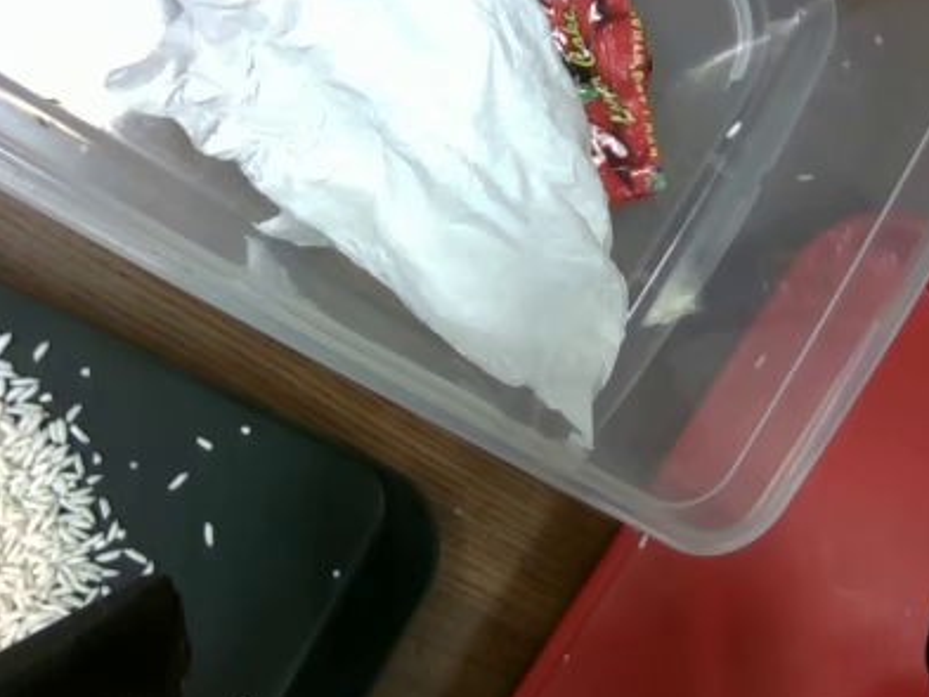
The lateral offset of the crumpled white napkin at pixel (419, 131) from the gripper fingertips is 35 mm left.
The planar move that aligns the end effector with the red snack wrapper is 11 mm right and 51 mm up.
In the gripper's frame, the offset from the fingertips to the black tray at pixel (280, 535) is 84 mm left, 80 mm down and 110 mm forward.
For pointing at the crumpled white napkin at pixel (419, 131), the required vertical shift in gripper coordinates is up.
